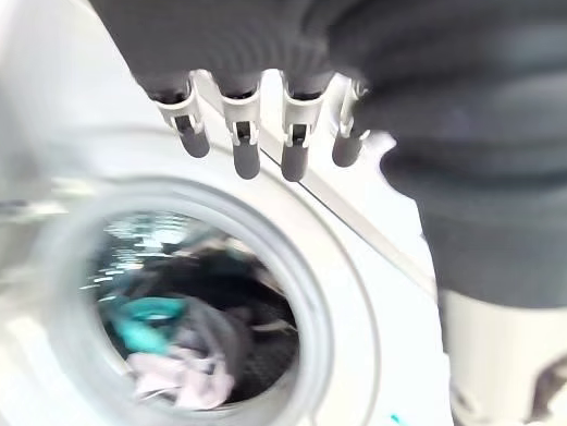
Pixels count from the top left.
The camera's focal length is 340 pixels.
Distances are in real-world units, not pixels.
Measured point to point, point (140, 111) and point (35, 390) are three hundred fifty-two millimetres apart.
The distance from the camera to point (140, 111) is three hundred one millimetres.
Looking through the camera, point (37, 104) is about two hundred ninety-eight millimetres away.
